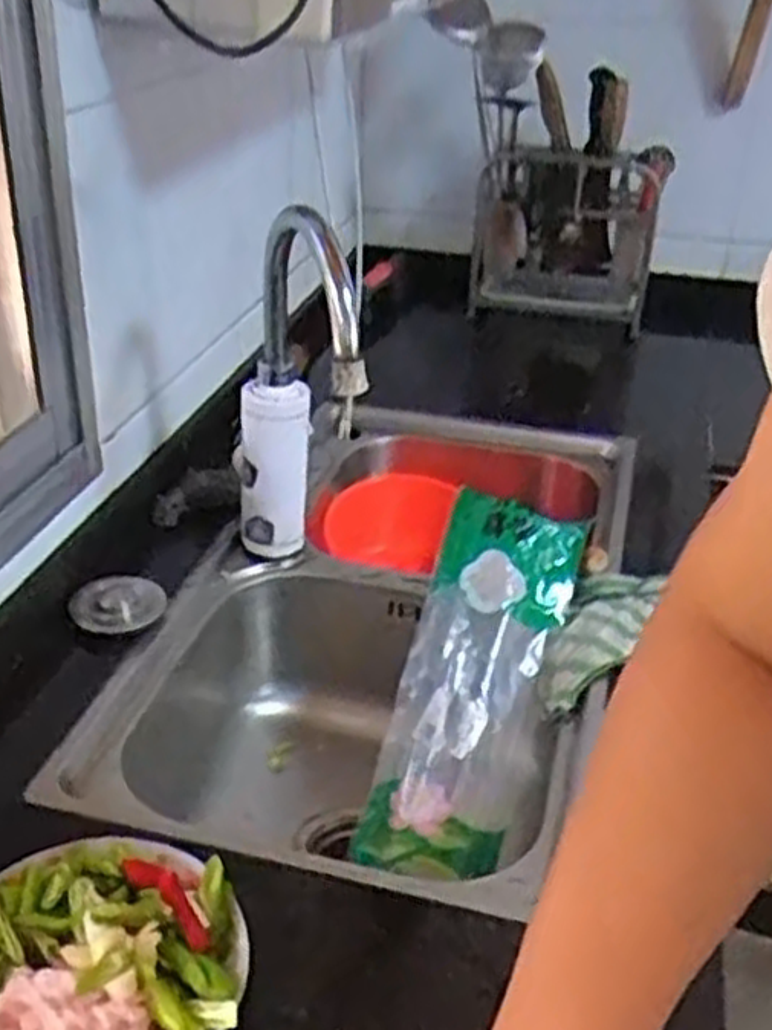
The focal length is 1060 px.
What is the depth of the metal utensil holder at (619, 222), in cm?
153.3
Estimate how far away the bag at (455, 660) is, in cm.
95.1
